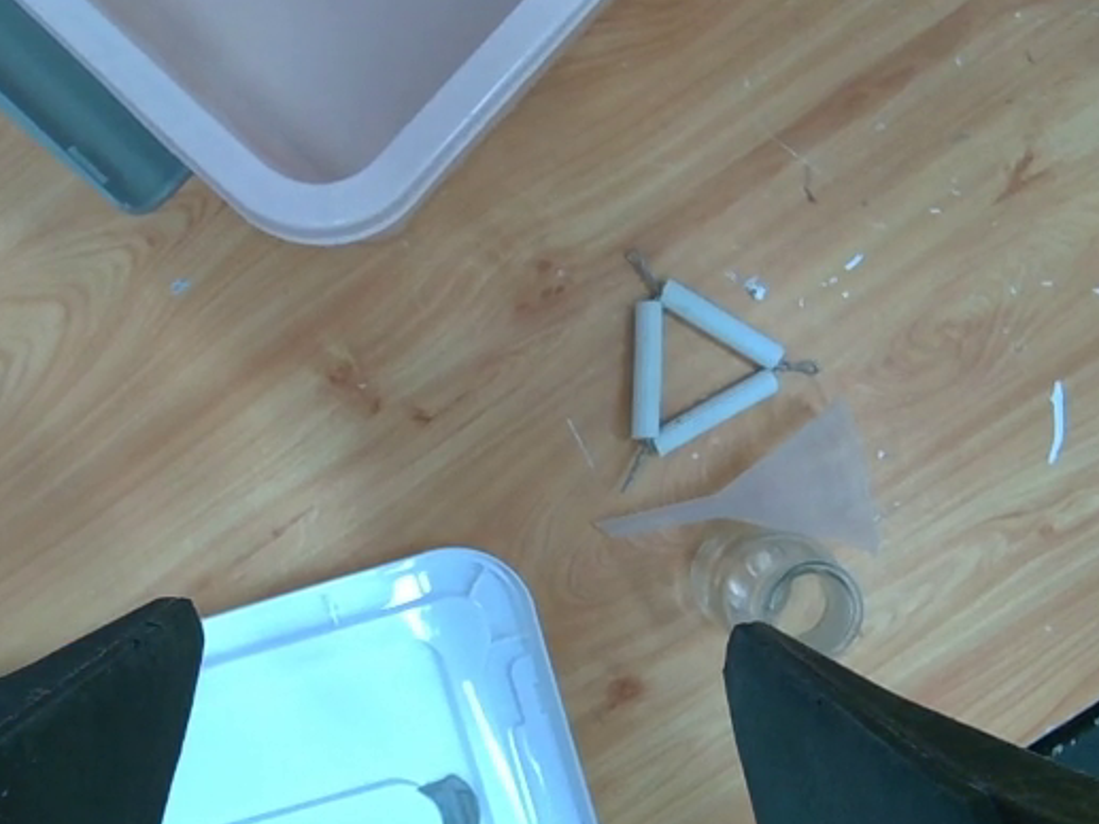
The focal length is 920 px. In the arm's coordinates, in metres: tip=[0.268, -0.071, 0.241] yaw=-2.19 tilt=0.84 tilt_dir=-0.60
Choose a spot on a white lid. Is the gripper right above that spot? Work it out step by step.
White lid: at (353, 803)
Where the gripper would land: (477, 539)
Gap right in the picture ≈ -0.050 m
Gap up in the picture ≈ -0.111 m
Picture right, in the arm's axes = (cos(yaw), sin(yaw)) = (cos(-2.19), sin(-2.19)) = (-0.580, -0.814)
Picture up, in the arm's axes = (-sin(yaw), cos(yaw)) = (0.814, -0.580)
Move = gap right × picture right + gap up × picture up = -0.050 × (-0.580, -0.814) + (-0.111) × (0.814, -0.580) = (-0.061, 0.105) m
Goal = tip + move = (0.268, -0.071) + (-0.061, 0.105) = (0.207, 0.034) m
Distance to move = √((-0.061)² + 0.105²) = 0.121 m
Lined up (within 0.02 m)? 0.121 ≥ 0.02, so no
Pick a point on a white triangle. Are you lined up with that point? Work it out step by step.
White triangle: at (647, 372)
Where the gripper would land: (477, 539)
Gap right in the picture ≈ 0.066 m
Gap up in the picture ≈ 0.068 m
Picture right, in the arm's axes = (cos(yaw), sin(yaw)) = (cos(-2.19), sin(-2.19)) = (-0.580, -0.814)
Picture up, in the arm's axes = (-sin(yaw), cos(yaw)) = (0.814, -0.580)
Move = gap right × picture right + gap up × picture up = 0.066 × (-0.580, -0.814) + 0.068 × (0.814, -0.580) = (0.017, -0.093) m
Goal = tip + move = (0.268, -0.071) + (0.017, -0.093) = (0.285, -0.164) m
Distance to move = √(0.017² + (-0.093)²) = 0.095 m
Lined up (within 0.02 m)? 0.095 ≥ 0.02, so no
